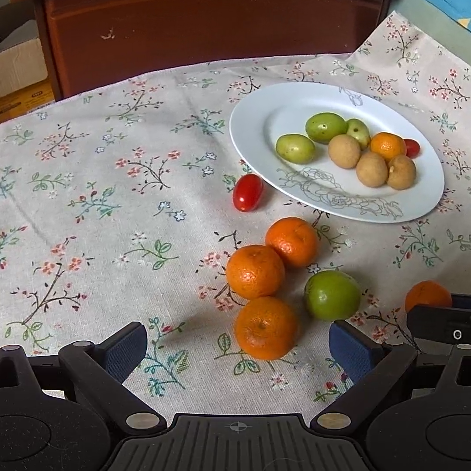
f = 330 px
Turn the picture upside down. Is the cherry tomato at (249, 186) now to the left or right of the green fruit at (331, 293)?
right
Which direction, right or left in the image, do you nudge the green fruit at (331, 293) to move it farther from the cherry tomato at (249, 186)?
right
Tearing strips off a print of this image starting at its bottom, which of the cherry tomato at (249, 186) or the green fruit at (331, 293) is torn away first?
the green fruit
